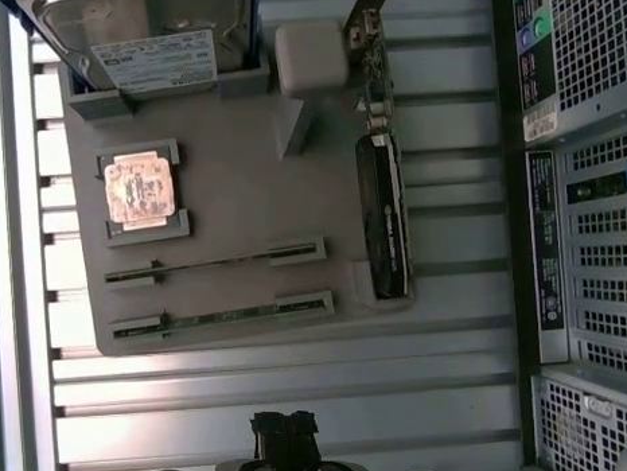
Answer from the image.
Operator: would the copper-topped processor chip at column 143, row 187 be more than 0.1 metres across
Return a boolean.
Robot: False
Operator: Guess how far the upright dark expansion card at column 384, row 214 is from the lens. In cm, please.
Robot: 28.9 centimetres
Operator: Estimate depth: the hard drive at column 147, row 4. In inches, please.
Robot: 9.1 inches
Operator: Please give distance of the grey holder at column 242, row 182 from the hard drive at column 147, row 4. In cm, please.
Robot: 14.8 centimetres
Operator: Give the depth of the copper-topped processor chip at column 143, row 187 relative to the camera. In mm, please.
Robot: 346 millimetres
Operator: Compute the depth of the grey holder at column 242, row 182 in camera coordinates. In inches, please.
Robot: 14.2 inches
